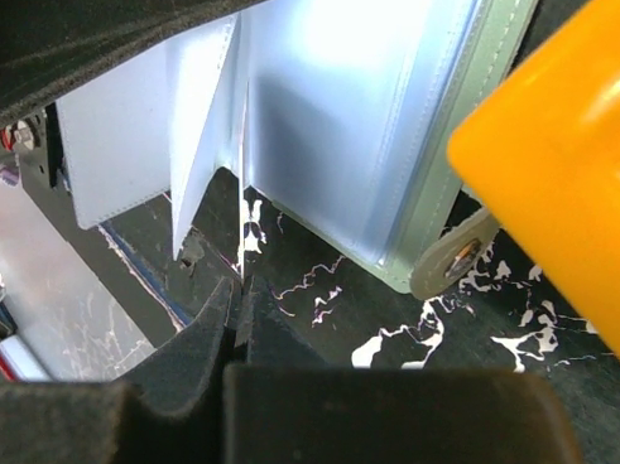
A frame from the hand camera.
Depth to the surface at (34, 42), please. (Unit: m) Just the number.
0.104
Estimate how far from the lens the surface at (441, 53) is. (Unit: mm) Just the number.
128
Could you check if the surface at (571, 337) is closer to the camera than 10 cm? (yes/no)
No
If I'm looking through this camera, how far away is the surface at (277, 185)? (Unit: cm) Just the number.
18.7
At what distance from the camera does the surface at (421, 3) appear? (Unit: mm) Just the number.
126
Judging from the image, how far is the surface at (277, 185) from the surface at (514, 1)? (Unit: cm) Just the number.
9.6
